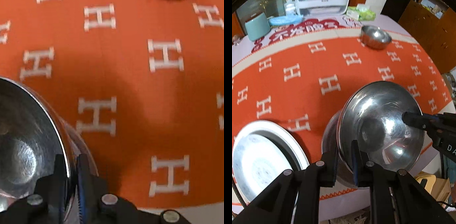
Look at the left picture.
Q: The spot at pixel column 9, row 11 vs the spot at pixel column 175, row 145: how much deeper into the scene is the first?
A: About 73 millimetres.
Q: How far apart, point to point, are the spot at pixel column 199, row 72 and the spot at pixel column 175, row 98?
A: About 52 millimetres.
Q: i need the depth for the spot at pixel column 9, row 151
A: About 144 millimetres.
